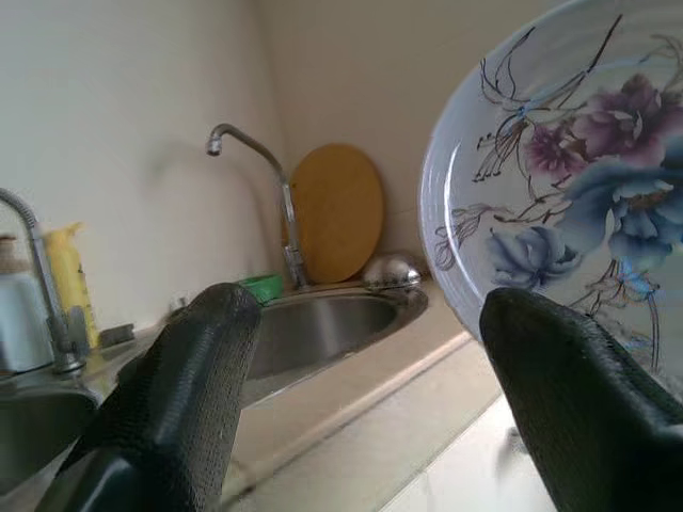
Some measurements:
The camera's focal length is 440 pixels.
1. Find the distance between the plate at column 576, row 192 and the camera. Report lengths in cm. Return JSON.
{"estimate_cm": 19.0}
2. distance camera the point at column 471, row 235
Report lengths in cm. Return JSON.
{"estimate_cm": 21.2}
3. Which is the far one, the point at column 213, row 124 or the point at column 598, row 209? Return JSON.
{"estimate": "point at column 213, row 124"}
